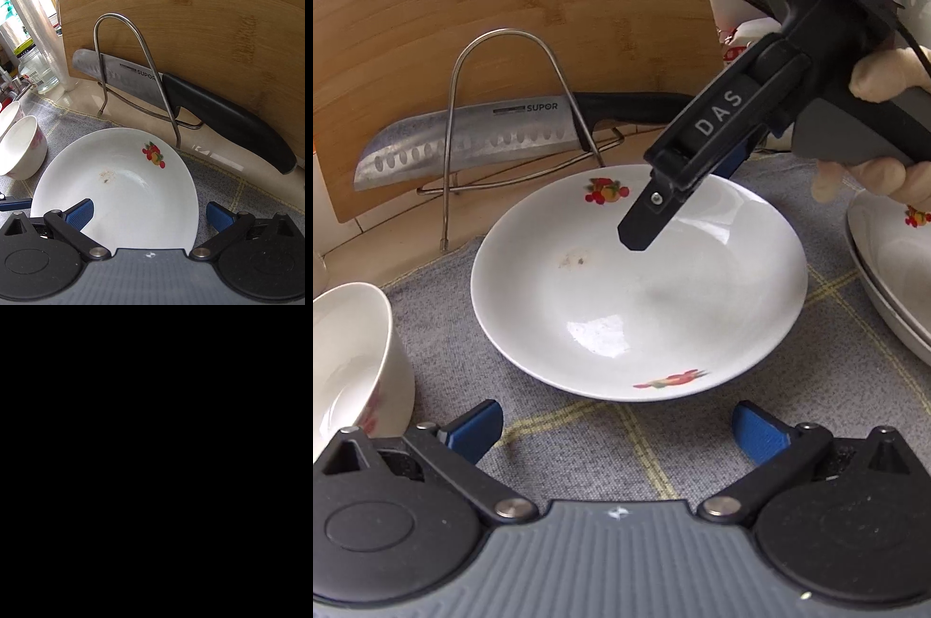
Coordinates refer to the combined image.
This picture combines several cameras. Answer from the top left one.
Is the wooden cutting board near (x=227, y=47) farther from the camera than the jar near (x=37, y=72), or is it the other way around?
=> jar
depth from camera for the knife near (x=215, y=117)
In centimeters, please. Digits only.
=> 12.5
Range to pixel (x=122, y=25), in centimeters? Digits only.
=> 14.1
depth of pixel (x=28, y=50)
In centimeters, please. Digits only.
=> 27.7
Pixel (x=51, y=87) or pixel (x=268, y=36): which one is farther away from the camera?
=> pixel (x=51, y=87)
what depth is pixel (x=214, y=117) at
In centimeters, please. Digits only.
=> 12.6
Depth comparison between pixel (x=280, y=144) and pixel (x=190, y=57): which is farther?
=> pixel (x=190, y=57)
